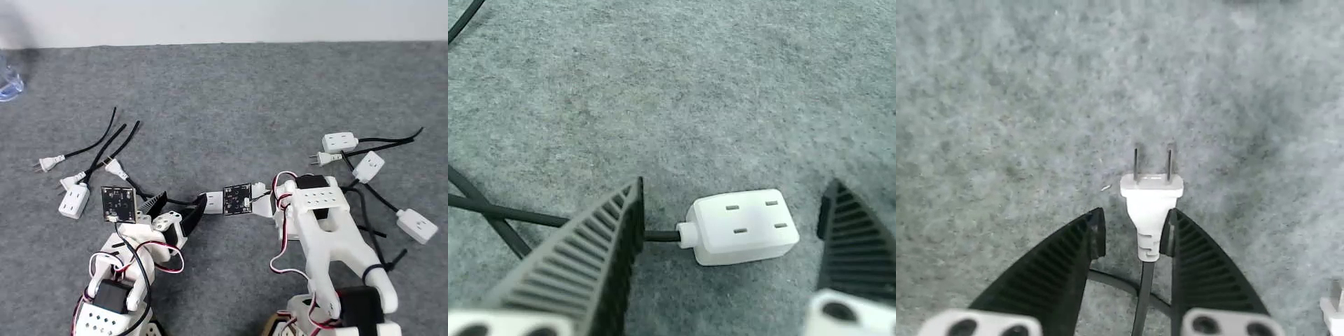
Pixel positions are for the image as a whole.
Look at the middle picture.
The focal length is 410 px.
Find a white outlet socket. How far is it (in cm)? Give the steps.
Location: (743, 226)
Opposite edges: (679, 236), (791, 219)
Apparent span = √((791 − 679)² + (236 − 219)²) = 113 px
Actual span ≈ 5.5 cm
Depth = focal length × actual span / apparent span = 410 × 5.5 / 113 = 20.0 cm
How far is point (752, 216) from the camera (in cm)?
19.5
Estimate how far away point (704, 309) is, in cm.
18.2
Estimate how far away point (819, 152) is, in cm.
26.0
